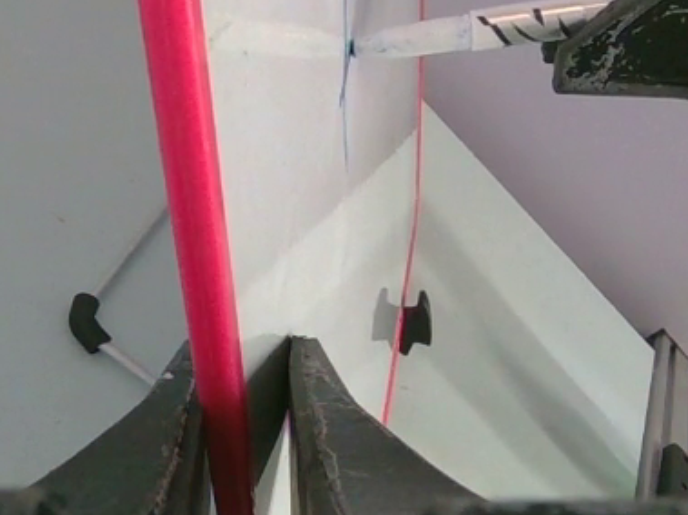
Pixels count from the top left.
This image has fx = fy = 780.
Operator: Point x=674, y=477 and point x=60, y=258: which one is nearer to the camera?
Robot: point x=60, y=258
Operator: Point x=570, y=254 and point x=318, y=474: which one is nearer to the camera?
Robot: point x=318, y=474
Operator: Point x=354, y=345 and point x=574, y=465: which one is nearer to the camera?
Robot: point x=354, y=345
Operator: Point x=249, y=510 is how far from the camera? Measure in millimeters. Just the number.
Robot: 114
